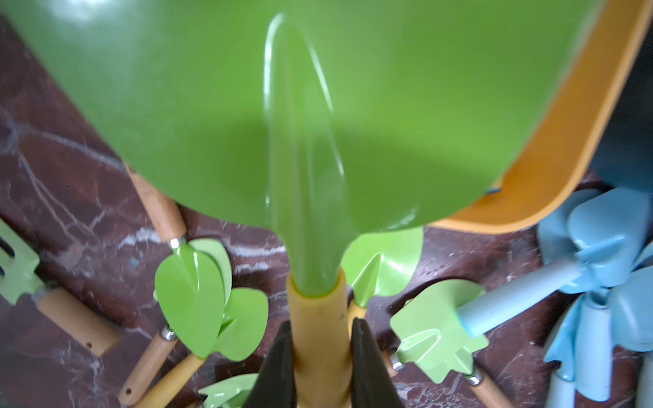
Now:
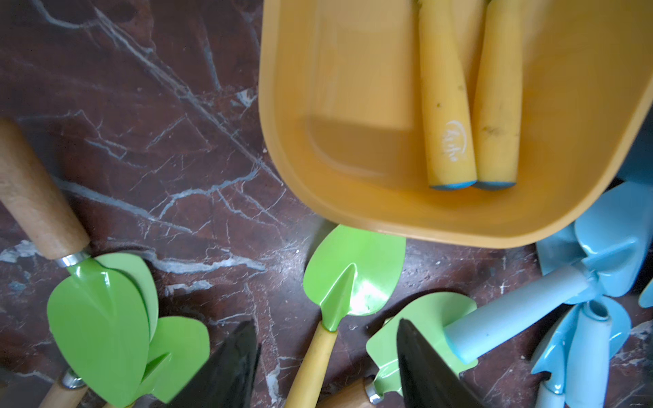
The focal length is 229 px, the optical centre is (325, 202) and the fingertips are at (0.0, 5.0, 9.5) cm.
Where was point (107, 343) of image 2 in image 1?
[193, 307]
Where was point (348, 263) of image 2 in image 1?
[376, 252]
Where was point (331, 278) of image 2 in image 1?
[362, 264]
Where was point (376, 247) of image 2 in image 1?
[399, 239]
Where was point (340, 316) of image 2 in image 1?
[369, 296]
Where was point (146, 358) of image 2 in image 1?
[221, 320]
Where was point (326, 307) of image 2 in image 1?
[357, 288]
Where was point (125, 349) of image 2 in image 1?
[206, 312]
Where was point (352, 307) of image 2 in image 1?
[378, 288]
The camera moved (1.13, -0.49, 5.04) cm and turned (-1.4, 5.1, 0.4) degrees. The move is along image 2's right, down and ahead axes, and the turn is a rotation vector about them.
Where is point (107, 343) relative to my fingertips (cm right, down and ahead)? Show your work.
Match in image 1: (193, 307)
Lens distortion: small
With the camera's turn undone = (193, 307) rotated by (1.4, -5.1, -0.4) degrees = (167, 307)
Disparity in x = 167 - 107 = 60 px
Pixels from centre = 167 - 325 = -158 px
Depth = (focal length · move right - pixels from centre · move ahead) / disparity = (229 · 1.13 - (-158) · 5.04) / 60 = (258.77 - (-796.32)) / 60 = 1055.09 / 60 = 17.6 cm
Right of the camera ≈ -16.8 cm
Down from the camera ≈ 10.1 cm
From the fingertips = (right, down, depth) - fingertips = (-16.8, 10.1, 17.6) - (0.0, 5.0, 9.5) = (-16.8, 5.1, 8.1) cm
Would the fingertips close on that exact spot? no
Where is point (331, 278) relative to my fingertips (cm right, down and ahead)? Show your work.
Match in image 1: (362, 264)
Lens distortion: small
With the camera's turn undone = (362, 264) rotated by (1.4, -5.1, -0.4) degrees = (342, 257)
Disparity in y = 257 - 278 = -21 px
Pixels from centre = 257 - 202 = 55 px
Depth = (focal length · move down - pixels from centre · move ahead) / disparity = (229 · (-0.49) - 55 · 5.04) / (-21) = (-112.21 - 277.2) / (-21) = -389.41 / (-21) = 18.5 cm
Right of the camera ≈ 0.5 cm
Down from the camera ≈ 5.7 cm
From the fingertips = (right, down, depth) - fingertips = (0.5, 5.7, 18.5) - (0.0, 5.0, 9.5) = (0.5, 0.7, 9.0) cm
Would the fingertips close on that exact spot? no
